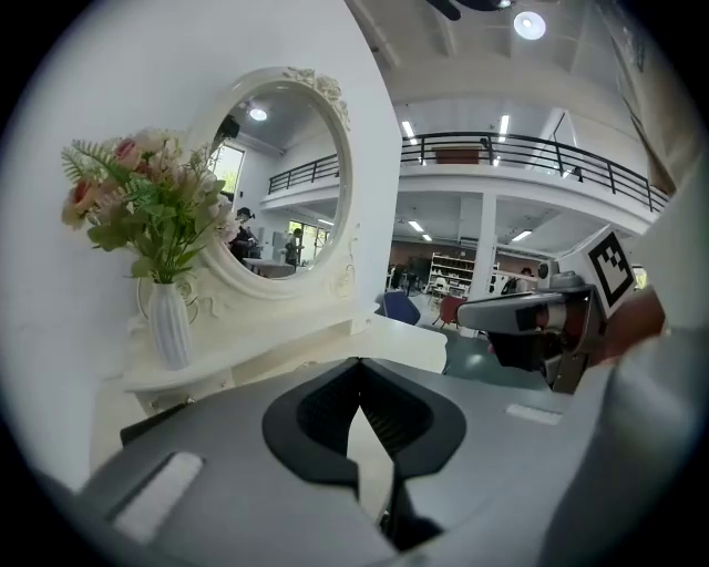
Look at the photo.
The distance from the camera to the point at (489, 277) is 224 centimetres.
The camera sees the point at (487, 152) at a depth of 203 centimetres.
In this photo, of the point at (218, 220) and the point at (479, 271), the one closer to the camera is the point at (218, 220).
The camera is separated from the point at (408, 250) by 507 centimetres.
Between the point at (402, 361) and the point at (218, 220), the distance is 55 centimetres.
From where the picture was taken, the point at (402, 361) is about 46 centimetres away.
From the lens, the point at (377, 295) is about 110 centimetres away.
